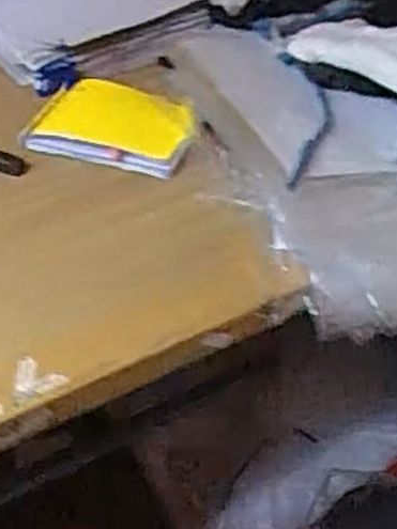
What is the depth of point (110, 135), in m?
0.714
